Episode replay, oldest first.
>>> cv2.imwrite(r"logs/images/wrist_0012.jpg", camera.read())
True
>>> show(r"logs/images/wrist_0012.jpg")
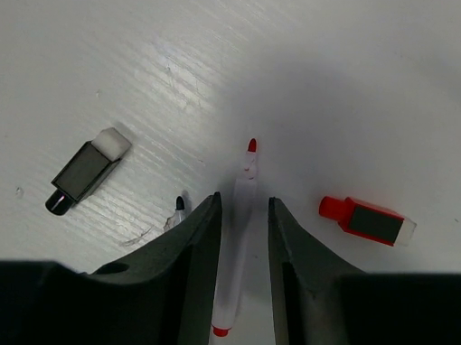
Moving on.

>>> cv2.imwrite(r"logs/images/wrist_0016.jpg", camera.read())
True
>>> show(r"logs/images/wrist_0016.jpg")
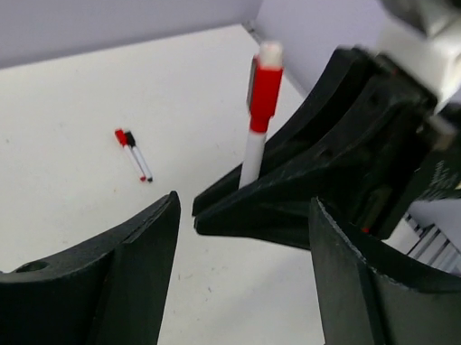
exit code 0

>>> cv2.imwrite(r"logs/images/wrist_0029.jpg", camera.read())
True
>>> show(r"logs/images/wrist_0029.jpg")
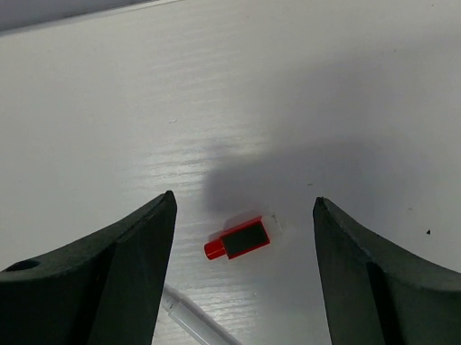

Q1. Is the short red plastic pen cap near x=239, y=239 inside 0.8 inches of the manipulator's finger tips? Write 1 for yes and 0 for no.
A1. 0

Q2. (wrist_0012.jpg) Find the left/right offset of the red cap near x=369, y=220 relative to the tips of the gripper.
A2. 2.0 inches to the right, approximately.

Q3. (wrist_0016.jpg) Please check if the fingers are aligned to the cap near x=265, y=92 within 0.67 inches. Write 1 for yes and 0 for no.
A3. 0

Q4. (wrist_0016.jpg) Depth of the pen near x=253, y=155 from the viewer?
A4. Close to 6.8 inches.

